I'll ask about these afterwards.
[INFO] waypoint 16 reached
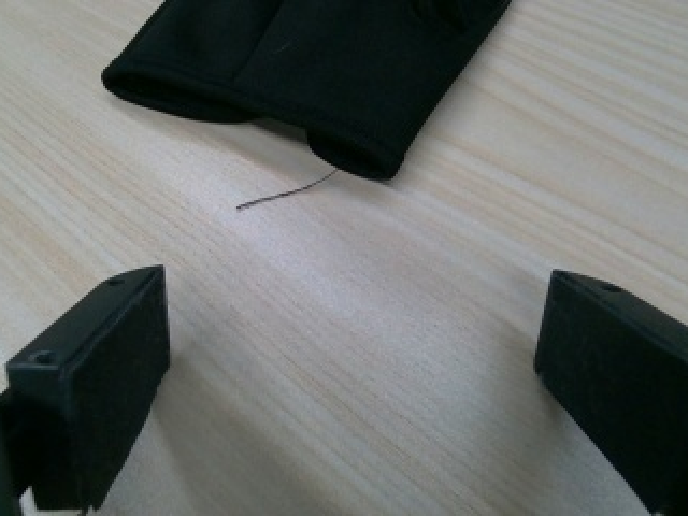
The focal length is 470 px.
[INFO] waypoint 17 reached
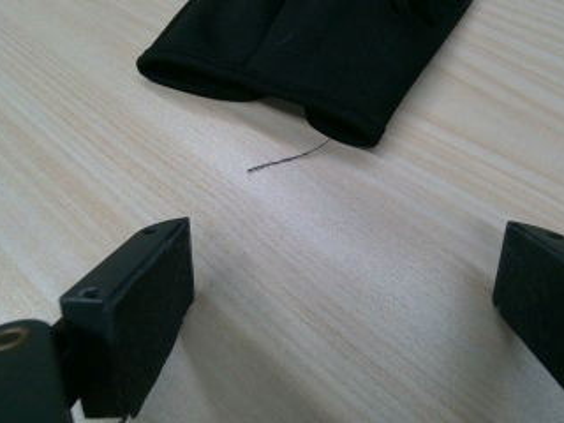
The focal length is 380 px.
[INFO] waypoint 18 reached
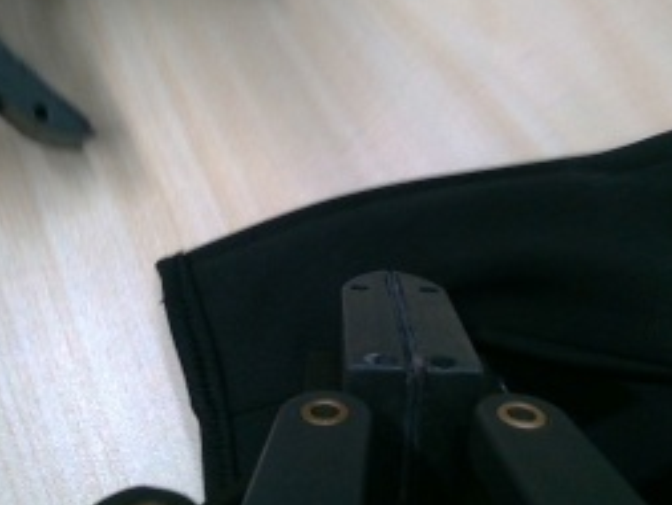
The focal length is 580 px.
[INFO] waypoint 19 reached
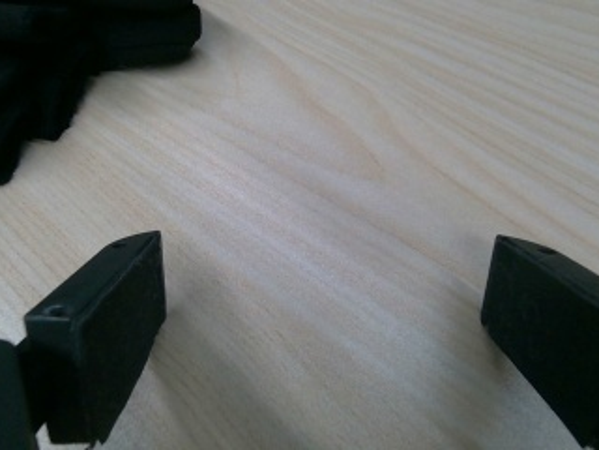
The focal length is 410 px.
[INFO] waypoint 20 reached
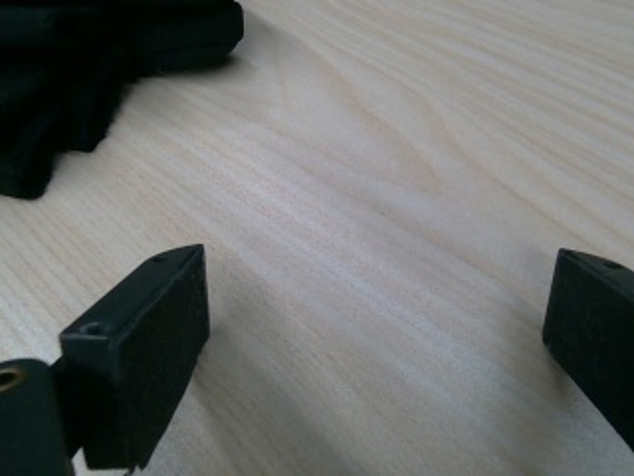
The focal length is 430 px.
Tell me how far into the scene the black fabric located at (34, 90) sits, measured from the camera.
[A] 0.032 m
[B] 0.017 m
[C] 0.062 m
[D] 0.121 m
[D] 0.121 m
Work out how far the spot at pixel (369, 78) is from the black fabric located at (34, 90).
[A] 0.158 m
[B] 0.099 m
[B] 0.099 m
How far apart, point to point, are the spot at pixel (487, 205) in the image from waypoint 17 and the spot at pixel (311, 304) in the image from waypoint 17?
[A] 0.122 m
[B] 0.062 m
[B] 0.062 m
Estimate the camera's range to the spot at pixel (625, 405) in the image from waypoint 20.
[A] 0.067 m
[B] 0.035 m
[A] 0.067 m
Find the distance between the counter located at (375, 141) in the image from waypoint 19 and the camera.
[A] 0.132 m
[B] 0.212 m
[A] 0.132 m
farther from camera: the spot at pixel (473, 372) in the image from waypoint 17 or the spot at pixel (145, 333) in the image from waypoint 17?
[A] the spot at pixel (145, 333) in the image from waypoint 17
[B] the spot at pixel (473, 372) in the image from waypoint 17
[B] the spot at pixel (473, 372) in the image from waypoint 17
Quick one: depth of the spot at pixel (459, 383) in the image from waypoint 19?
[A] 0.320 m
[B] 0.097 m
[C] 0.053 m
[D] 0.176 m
[B] 0.097 m
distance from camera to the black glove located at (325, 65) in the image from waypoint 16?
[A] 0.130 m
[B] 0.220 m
[A] 0.130 m
